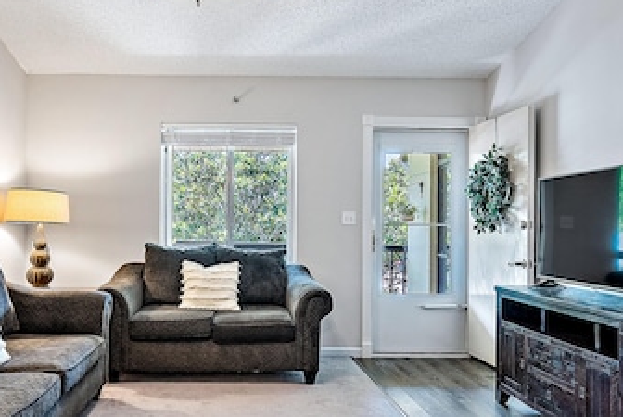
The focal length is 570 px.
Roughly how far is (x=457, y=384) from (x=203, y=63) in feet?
10.4

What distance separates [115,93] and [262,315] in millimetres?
2379

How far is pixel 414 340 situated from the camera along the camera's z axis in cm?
508

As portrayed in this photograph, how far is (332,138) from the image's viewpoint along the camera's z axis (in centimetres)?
502

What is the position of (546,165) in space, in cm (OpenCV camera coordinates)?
(161, -29, 426)

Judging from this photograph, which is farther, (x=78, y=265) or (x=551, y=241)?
(x=78, y=265)

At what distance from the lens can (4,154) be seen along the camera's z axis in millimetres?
4152

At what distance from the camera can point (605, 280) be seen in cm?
314

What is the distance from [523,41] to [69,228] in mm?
3937

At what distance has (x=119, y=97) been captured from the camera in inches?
188

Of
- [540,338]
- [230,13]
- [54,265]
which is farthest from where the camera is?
[54,265]

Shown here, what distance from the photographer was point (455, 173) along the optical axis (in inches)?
204

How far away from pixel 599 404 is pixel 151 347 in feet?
8.54

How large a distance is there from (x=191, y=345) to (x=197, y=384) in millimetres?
262

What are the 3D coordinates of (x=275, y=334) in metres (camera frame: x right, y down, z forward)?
(-0.27, 0.86, 3.85)

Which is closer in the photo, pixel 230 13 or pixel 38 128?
pixel 230 13

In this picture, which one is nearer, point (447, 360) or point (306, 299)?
point (306, 299)

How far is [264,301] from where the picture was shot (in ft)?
14.4

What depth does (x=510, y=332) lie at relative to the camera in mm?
3654

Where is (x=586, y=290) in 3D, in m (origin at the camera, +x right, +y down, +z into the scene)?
(1.58, 0.49, 3.58)

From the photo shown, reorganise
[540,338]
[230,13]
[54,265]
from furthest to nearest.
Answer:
[54,265] > [230,13] > [540,338]

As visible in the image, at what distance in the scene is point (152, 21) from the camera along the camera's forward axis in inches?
156

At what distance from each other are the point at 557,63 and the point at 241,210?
2.61 metres
